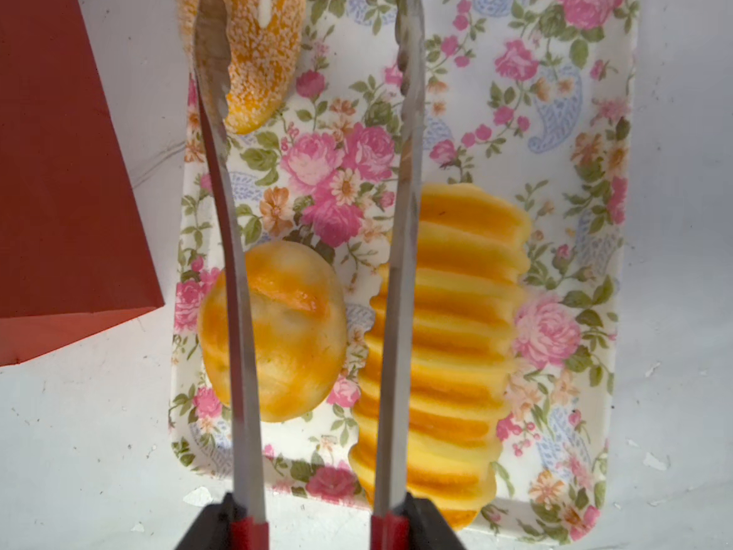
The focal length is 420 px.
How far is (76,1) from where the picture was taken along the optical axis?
0.251 m

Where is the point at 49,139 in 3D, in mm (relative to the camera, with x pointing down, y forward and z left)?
(-61, 188, 155)

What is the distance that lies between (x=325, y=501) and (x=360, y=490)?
0.019 metres

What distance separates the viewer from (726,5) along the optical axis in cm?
21.6

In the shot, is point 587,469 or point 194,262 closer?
point 587,469

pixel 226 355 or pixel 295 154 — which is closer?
pixel 226 355

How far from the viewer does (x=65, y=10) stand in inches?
9.33

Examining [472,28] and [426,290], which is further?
[472,28]

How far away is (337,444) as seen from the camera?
226mm

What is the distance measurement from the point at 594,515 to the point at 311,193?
0.193 m

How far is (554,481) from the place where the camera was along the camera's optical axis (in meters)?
0.214

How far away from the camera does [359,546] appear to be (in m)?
0.226

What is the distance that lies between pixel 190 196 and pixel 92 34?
13.0 centimetres

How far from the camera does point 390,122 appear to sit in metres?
0.226

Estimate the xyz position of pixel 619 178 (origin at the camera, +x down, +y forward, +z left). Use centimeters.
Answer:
(-3.9, 20.2, -10.9)

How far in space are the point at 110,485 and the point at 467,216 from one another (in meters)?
0.254

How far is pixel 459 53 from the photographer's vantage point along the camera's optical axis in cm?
22.4

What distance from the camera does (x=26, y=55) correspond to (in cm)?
19.2

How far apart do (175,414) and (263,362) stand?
8.2 centimetres

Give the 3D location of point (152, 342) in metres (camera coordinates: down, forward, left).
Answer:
(0.038, 0.241, 0.131)

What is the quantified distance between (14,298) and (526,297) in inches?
8.80
